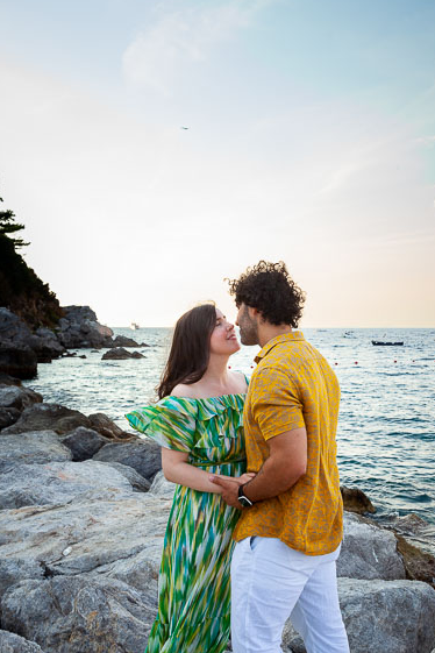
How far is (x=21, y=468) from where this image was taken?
8.15 meters

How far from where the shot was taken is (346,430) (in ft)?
72.2

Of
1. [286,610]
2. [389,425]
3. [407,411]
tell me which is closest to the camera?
[286,610]

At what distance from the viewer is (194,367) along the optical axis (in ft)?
8.75

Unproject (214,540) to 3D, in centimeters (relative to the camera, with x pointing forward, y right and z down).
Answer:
(250, -1, 104)

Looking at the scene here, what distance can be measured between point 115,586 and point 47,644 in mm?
636

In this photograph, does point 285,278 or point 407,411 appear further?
point 407,411

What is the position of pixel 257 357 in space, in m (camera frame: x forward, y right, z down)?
(2.35, 0.18, 0.15)

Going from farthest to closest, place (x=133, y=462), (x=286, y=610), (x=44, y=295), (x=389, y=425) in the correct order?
1. (x=44, y=295)
2. (x=389, y=425)
3. (x=133, y=462)
4. (x=286, y=610)

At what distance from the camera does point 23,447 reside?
1044cm

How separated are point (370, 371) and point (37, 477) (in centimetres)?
5052

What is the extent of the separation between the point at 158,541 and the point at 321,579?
3449 millimetres

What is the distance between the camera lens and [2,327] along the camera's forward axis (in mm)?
41359

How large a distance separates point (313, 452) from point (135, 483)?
315 inches

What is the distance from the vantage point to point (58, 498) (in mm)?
7360

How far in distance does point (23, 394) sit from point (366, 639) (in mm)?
14993

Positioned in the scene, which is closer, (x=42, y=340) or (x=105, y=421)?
(x=105, y=421)

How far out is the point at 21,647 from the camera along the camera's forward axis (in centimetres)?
338

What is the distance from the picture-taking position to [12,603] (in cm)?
425

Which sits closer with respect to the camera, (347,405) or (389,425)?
(389,425)

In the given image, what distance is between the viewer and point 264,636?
2008 millimetres

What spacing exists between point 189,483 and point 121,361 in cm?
5967

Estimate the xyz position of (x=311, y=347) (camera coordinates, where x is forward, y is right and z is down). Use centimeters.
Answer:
(227, 41, 10)
